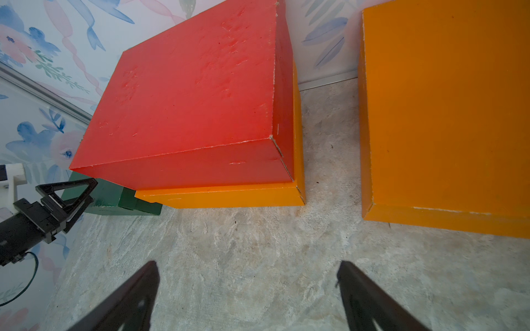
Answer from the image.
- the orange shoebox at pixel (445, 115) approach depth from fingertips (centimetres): 16.5
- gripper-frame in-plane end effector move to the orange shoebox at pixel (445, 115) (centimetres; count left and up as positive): [-23.0, +3.9]
